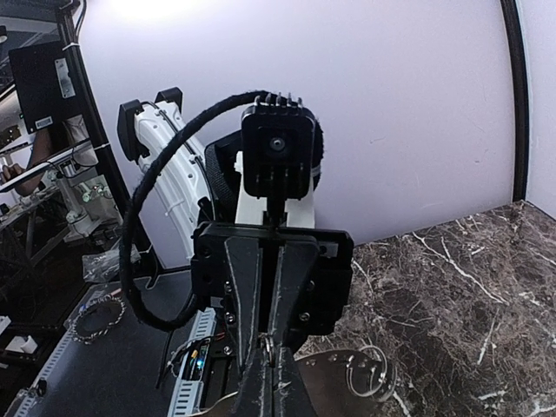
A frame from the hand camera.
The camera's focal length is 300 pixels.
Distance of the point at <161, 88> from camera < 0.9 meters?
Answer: yep
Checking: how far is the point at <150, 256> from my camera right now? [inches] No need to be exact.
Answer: 28 inches
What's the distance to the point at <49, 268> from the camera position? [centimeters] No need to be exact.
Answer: 270 centimeters
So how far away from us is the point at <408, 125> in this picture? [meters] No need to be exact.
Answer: 0.59 meters
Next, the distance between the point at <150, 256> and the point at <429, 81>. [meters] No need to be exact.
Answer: 0.79 meters
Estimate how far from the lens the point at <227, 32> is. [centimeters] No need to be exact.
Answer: 52 centimeters
